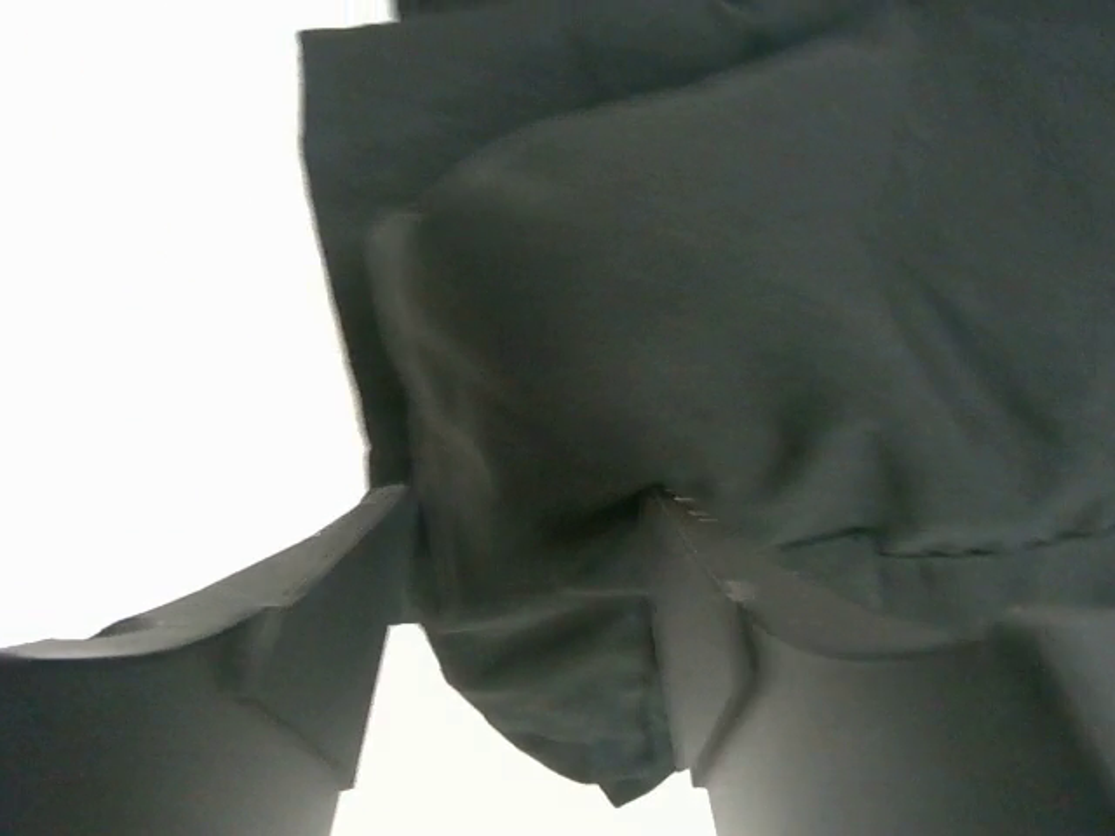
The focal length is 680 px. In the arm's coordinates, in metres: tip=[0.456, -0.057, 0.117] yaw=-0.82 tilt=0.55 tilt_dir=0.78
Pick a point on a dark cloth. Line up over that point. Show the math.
Dark cloth: pixel (776, 270)
Where the gripper would land: (525, 485)
Gap right in the image ≈ 0.063 m
Gap up in the image ≈ 0.045 m
Image right, in the arm's axes = (cos(yaw), sin(yaw)) = (cos(-0.82), sin(-0.82)) = (0.682, -0.731)
Image up, in the arm's axes = (-sin(yaw), cos(yaw)) = (0.731, 0.682)
Move = gap right * image right + gap up * image up = 0.063 * (0.682, -0.731) + 0.045 * (0.731, 0.682) = (0.076, -0.015) m
New position = tip + move = (0.456, -0.057) + (0.076, -0.015) = (0.532, -0.072) m
Distance to move = sqrt(0.076^2 + (-0.015)^2) = 0.077 m
Lined up before moving (within 0.02 m)? 0.077 >= 0.02, so no
